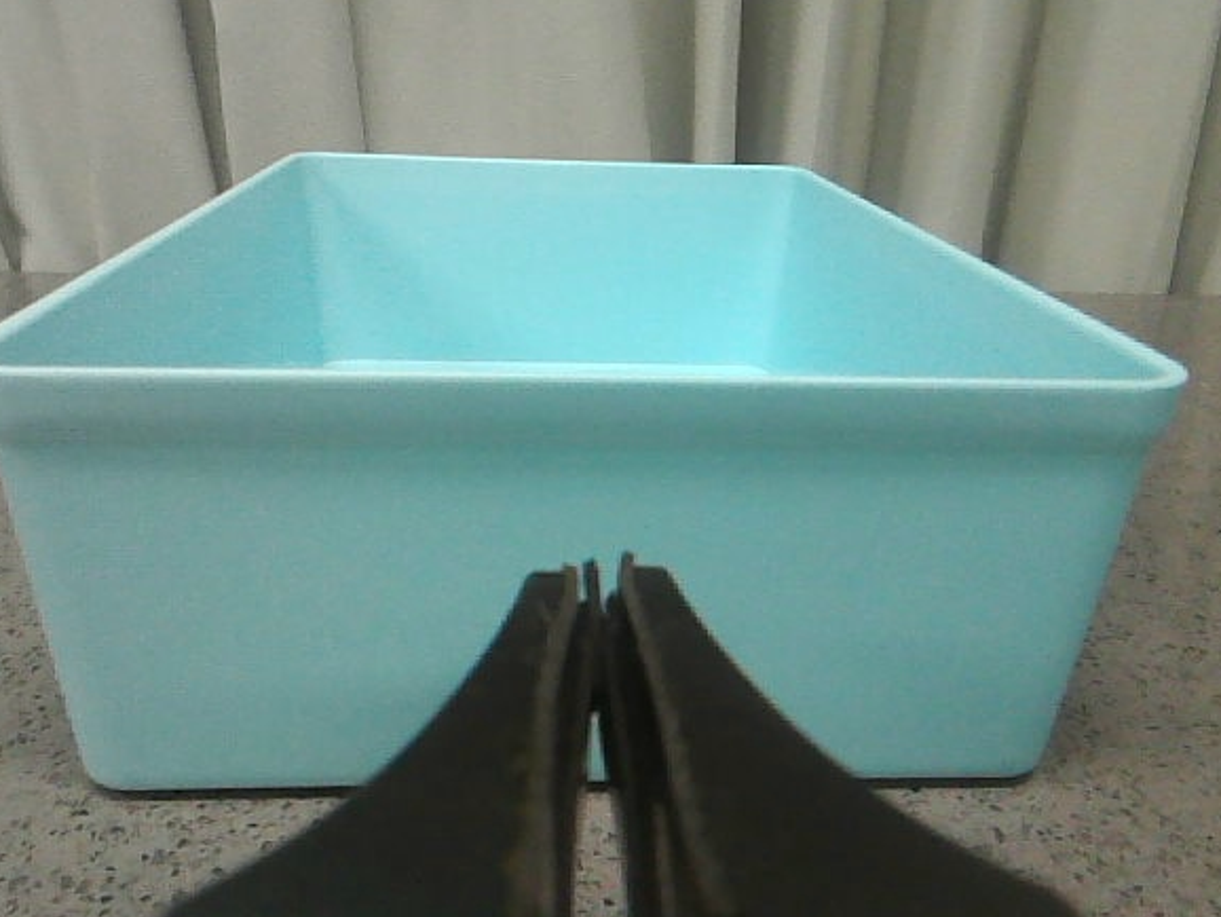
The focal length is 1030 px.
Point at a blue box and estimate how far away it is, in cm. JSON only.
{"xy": [575, 550], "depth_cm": 20.9}
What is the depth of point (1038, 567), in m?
0.217
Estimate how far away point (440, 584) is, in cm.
21.0
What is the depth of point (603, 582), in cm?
21.2
